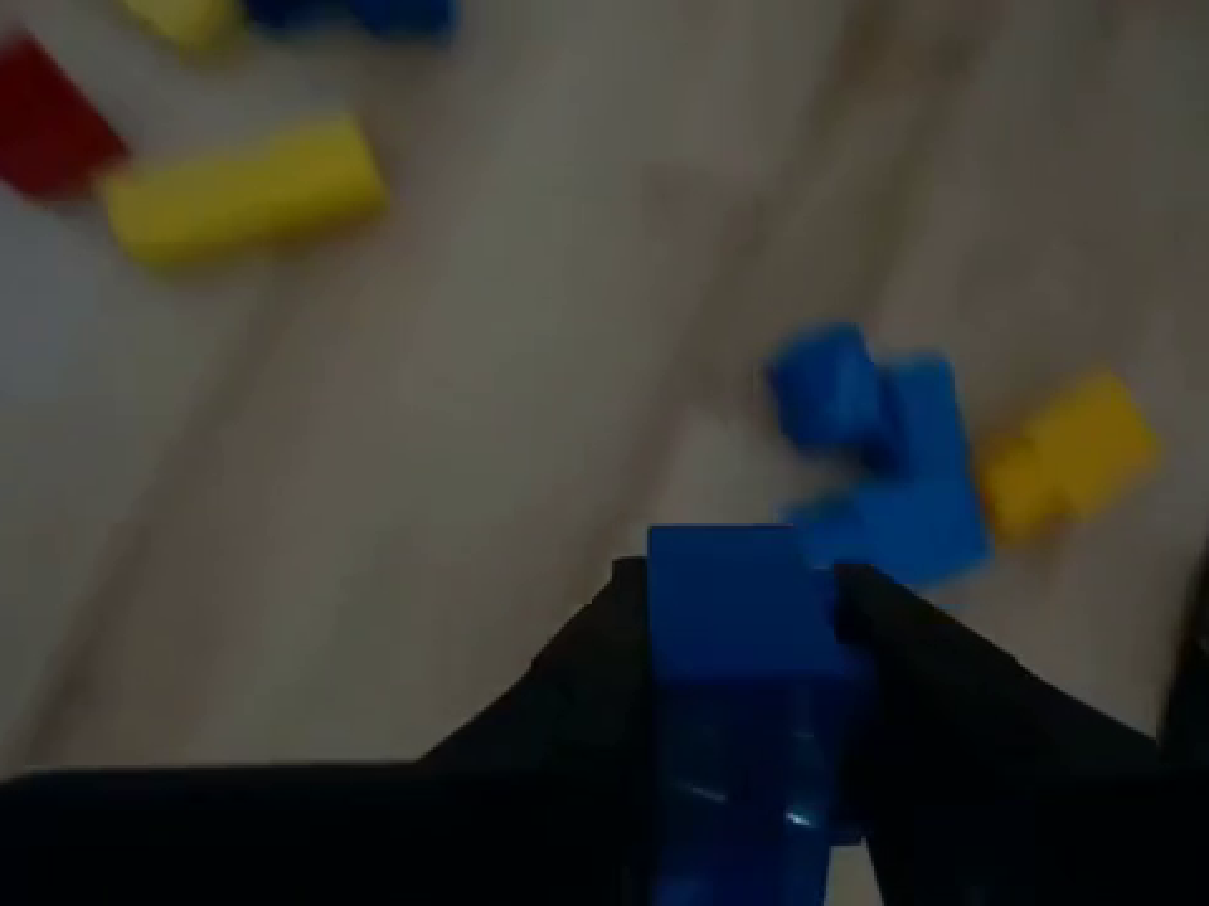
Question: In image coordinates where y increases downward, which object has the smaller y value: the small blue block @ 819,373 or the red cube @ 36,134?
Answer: the red cube

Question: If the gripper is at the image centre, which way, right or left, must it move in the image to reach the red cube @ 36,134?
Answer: left

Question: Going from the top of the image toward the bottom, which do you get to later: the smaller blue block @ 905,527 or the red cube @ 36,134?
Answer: the smaller blue block

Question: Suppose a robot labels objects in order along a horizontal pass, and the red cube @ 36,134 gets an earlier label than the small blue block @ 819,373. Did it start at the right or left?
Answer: left

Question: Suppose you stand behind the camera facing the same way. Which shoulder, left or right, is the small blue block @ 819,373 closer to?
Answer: right

